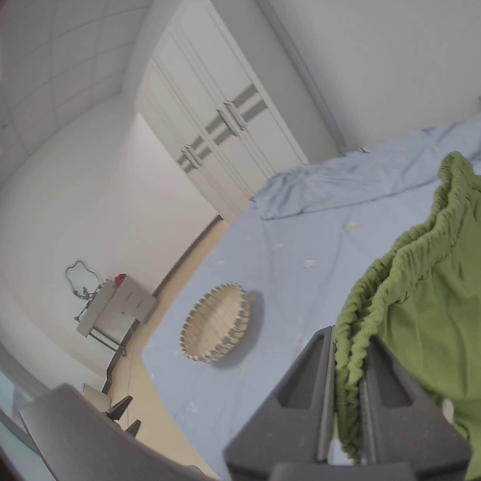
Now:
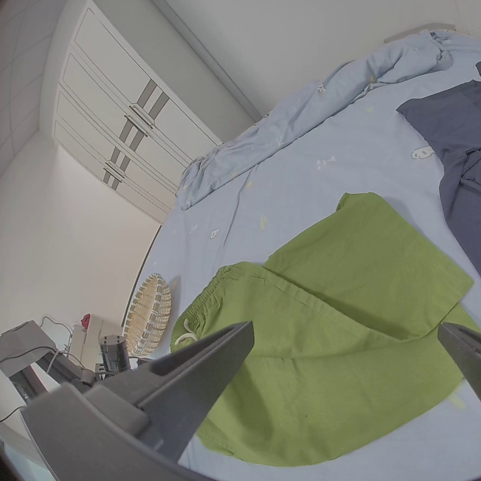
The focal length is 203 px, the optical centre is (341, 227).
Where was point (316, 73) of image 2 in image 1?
[409, 114]
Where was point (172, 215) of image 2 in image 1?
[246, 218]
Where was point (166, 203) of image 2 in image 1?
[234, 200]
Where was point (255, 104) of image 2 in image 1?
[341, 128]
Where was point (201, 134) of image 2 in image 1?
[289, 149]
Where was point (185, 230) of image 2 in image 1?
[266, 244]
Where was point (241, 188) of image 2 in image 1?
[341, 224]
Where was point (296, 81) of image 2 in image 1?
[387, 117]
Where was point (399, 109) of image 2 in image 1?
out of view
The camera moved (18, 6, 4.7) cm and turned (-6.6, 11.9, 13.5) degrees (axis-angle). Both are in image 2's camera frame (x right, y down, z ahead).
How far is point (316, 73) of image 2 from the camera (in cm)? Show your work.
In image 1: (409, 114)
Lens distortion: too large to triangulate
Estimated depth: about 126.4 cm
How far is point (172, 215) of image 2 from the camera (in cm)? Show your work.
In image 1: (246, 218)
Lens distortion: too large to triangulate
Estimated depth: about 102.5 cm
